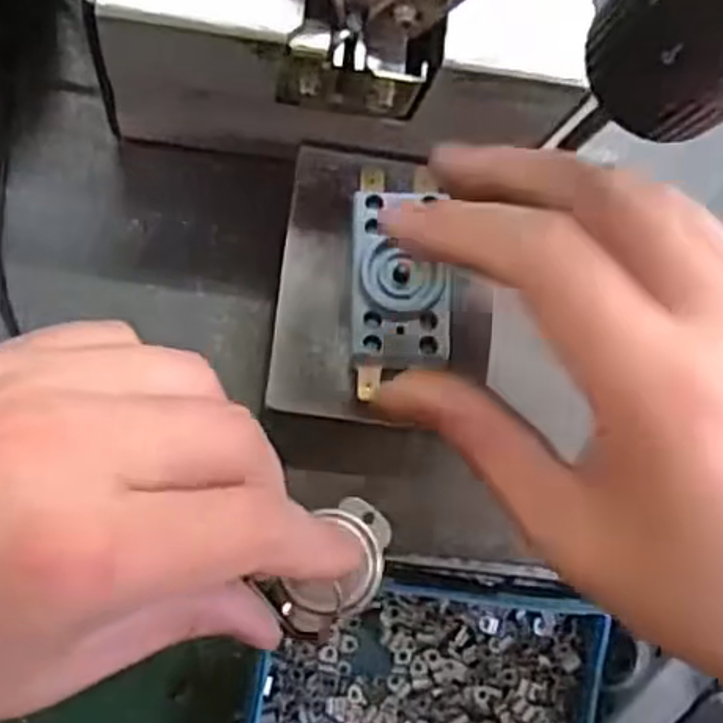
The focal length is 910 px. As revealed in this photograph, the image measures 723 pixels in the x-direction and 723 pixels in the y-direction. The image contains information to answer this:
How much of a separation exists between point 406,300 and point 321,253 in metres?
0.035

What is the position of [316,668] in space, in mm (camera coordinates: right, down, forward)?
(-15, 105, 304)

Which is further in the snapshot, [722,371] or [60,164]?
[60,164]

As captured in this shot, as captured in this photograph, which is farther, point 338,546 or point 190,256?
point 190,256

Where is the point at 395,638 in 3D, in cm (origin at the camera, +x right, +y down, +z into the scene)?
(1.2, 9.6, 31.1)

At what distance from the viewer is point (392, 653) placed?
12.23 inches

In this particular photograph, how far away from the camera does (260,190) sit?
293 mm

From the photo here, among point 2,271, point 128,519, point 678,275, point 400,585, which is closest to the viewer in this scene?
point 128,519

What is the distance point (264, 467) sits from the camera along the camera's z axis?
0.200m

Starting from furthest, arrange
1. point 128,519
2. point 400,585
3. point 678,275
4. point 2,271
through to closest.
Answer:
point 400,585 → point 2,271 → point 678,275 → point 128,519

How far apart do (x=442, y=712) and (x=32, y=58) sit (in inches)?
9.94

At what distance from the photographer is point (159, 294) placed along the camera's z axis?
28.6cm

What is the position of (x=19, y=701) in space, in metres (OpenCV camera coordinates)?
(-0.071, 0.070, 0.181)

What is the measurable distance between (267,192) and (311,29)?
0.074 meters

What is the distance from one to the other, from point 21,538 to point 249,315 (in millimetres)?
143

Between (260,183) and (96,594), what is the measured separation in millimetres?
163

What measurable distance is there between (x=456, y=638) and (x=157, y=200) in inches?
7.04

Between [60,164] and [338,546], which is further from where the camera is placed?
[60,164]

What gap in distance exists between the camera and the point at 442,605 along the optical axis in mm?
312

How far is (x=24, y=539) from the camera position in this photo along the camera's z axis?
160 millimetres

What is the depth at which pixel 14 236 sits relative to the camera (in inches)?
11.04

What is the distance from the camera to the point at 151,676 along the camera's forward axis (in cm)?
29.7

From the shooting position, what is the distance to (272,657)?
0.982 feet
